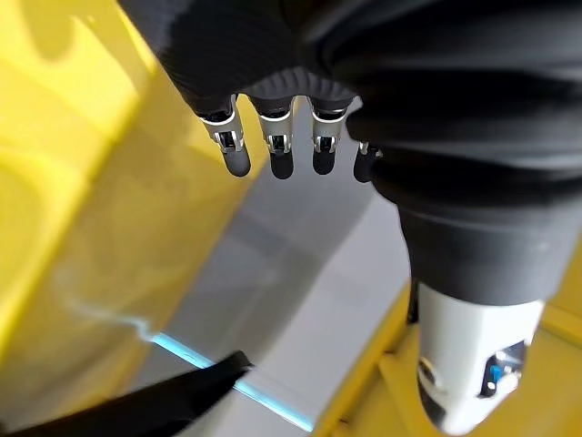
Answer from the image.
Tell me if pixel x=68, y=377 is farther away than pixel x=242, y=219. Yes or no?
no
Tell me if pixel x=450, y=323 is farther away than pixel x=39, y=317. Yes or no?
no
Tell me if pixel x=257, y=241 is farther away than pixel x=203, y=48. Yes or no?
yes
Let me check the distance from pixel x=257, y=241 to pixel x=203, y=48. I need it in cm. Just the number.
62
